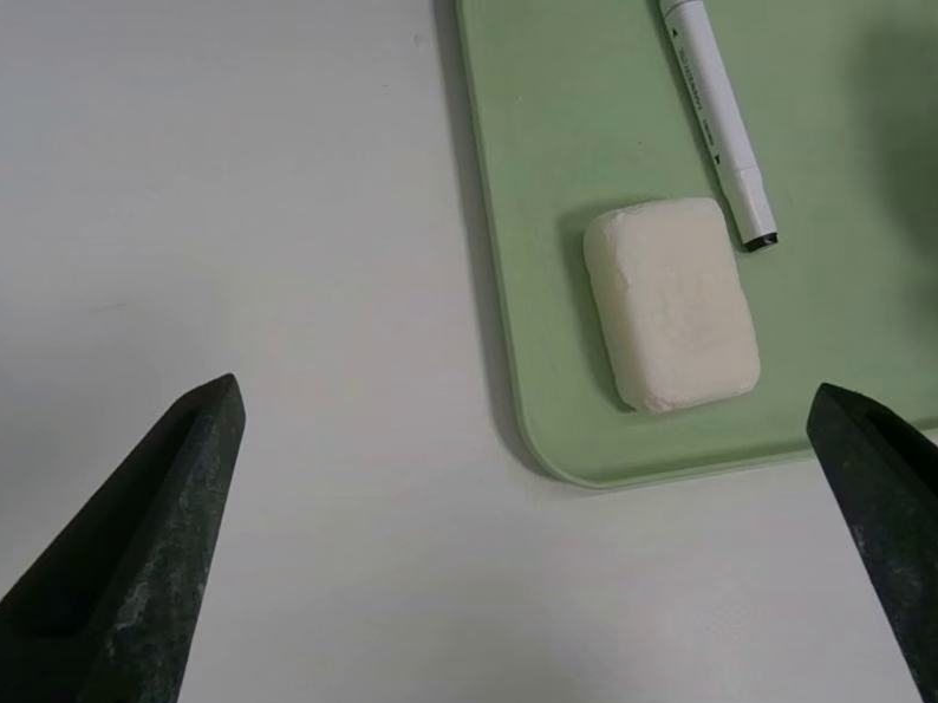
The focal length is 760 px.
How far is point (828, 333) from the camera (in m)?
0.364
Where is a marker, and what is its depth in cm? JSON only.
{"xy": [736, 175], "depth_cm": 34.3}
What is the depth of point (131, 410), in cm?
27.2
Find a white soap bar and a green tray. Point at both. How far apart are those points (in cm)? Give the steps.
White soap bar: pixel (673, 311), depth ≈ 30.9 cm
Green tray: pixel (936, 299), depth ≈ 38.7 cm
Offset in the image plane ≈ 15.8 cm
Depth offset = 38.7 - 30.9 = 7.8 cm
Straight-line distance = sqrt(offset in the image plane^2 + depth offset^2) = sqrt(15.8^2 + 7.8^2) = 17.6 cm
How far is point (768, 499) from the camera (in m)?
0.348
